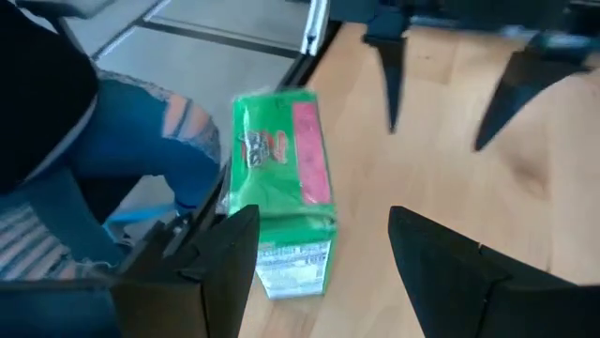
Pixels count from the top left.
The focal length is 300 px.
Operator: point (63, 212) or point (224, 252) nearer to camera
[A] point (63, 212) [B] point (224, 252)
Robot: B
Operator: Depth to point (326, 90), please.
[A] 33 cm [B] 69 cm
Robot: A
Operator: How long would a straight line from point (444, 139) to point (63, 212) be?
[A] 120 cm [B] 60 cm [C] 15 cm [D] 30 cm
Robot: B
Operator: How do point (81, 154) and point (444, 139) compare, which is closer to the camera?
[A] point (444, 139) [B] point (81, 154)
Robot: A
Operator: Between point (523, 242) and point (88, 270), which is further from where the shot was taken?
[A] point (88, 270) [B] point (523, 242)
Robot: A
